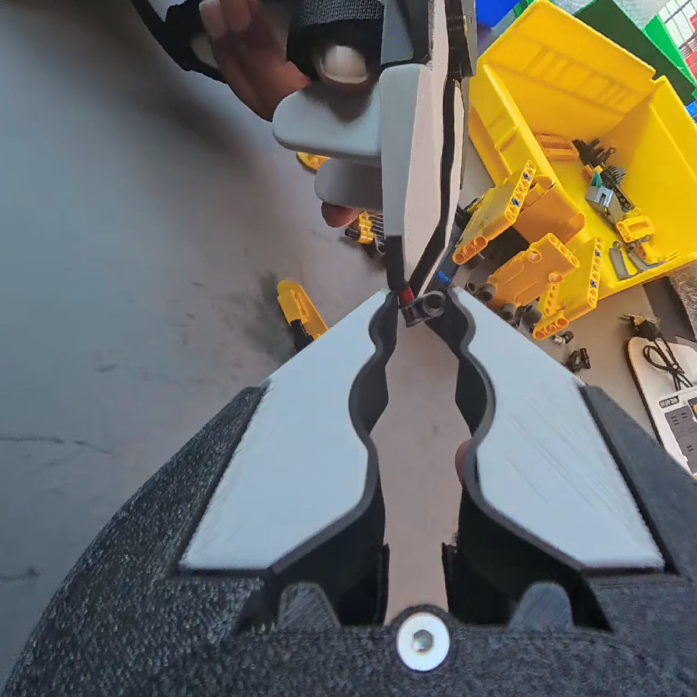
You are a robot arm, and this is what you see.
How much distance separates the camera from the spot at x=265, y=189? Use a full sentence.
The spot at x=265, y=189 sits 24.7 centimetres from the camera.
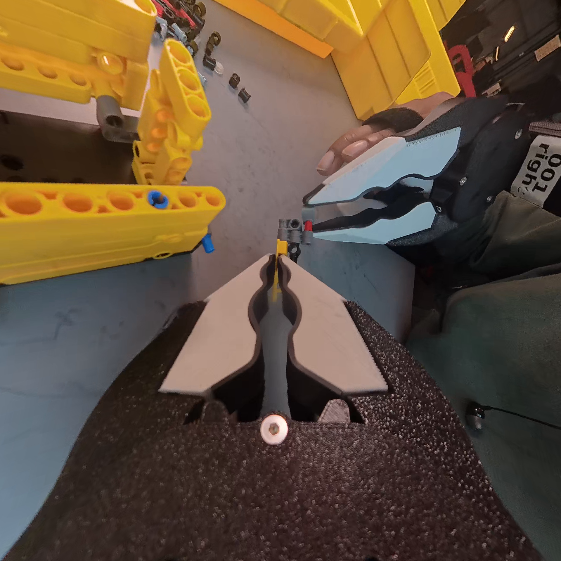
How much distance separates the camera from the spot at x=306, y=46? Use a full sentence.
The spot at x=306, y=46 sits 29.0 centimetres from the camera.
